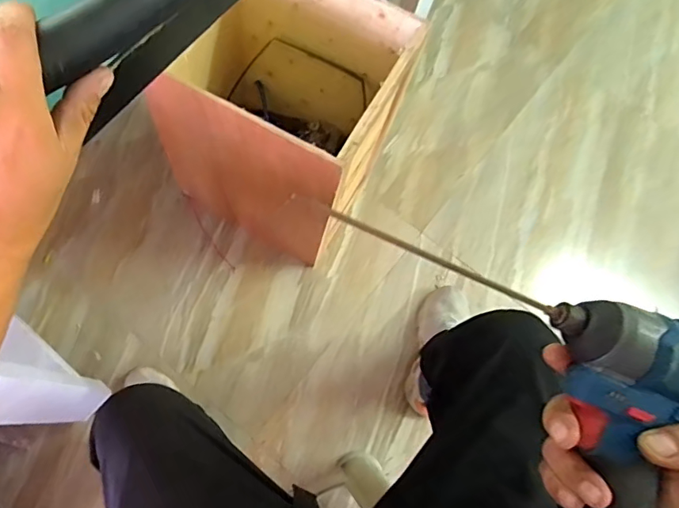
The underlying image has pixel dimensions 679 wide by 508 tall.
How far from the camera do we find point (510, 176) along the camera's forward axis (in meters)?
1.267

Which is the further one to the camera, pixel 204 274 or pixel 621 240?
pixel 621 240

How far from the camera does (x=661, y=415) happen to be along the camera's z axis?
1.098 ft

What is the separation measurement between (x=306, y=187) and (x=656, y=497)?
23.29 inches

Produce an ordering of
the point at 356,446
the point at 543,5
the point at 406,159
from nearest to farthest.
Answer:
the point at 356,446 → the point at 406,159 → the point at 543,5

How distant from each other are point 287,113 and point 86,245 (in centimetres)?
54.9

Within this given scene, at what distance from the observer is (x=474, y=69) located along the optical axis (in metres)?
1.332

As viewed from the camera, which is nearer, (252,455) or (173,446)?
(173,446)

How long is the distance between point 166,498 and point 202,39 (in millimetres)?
722

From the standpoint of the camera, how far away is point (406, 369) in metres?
1.093

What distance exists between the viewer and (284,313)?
1083mm

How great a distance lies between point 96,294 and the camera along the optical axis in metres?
1.048

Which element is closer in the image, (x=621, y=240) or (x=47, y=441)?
(x=47, y=441)

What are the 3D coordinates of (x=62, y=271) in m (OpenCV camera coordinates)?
(-0.633, 0.039, 1.047)

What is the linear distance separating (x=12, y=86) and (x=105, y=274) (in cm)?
94.5

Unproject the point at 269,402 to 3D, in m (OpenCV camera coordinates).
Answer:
(-0.150, 0.312, 1.013)

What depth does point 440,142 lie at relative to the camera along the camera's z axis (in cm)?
125.5

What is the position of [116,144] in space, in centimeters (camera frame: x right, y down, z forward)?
(-54.9, -26.7, 115.9)

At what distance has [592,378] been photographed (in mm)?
332

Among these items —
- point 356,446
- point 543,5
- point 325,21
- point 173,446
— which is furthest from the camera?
point 543,5

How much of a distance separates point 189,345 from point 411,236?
565 mm

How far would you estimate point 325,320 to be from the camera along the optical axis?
44.47 inches

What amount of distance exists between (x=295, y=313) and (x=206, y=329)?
0.199m
